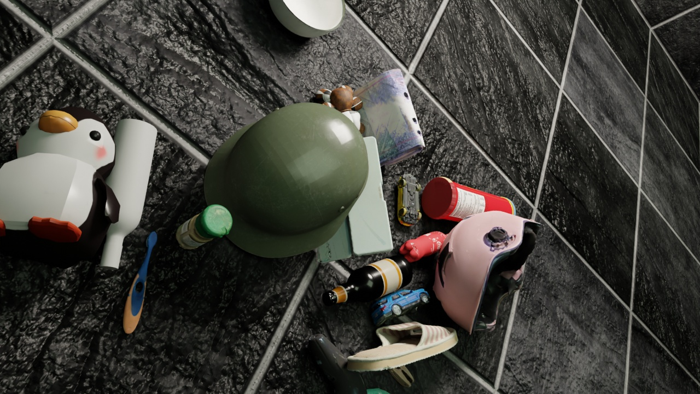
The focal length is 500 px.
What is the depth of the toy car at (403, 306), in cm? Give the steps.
Opposite edges: (371, 318), (427, 291)
True size ≈ 11.1 cm
Size in the image = √((427 - 371)² + (318 - 291)²) = 62 px
Distance from the camera = focal length · true size / size in the image = 500 · 11.1 / 62 = 89.5 cm
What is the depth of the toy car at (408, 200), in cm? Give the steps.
Opposite edges: (409, 174), (408, 226)
True size ≈ 10.5 cm
Size in the image = √((409 - 408)² + (226 - 174)²) = 52 px
Distance from the camera = focal length · true size / size in the image = 500 · 10.5 / 52 = 101.0 cm
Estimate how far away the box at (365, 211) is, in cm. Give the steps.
Opposite edges: (363, 137), (382, 252)
True size ≈ 19.5 cm
Size in the image = √((382 - 363)² + (252 - 137)²) = 117 px
Distance from the camera = focal length · true size / size in the image = 500 · 19.5 / 117 = 83.3 cm
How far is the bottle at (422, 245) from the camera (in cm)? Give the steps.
Opposite edges: (401, 254), (446, 234)
True size ≈ 9.6 cm
Size in the image = √((446 - 401)² + (254 - 234)²) = 49 px
Distance from the camera = focal length · true size / size in the image = 500 · 9.6 / 49 = 98.0 cm
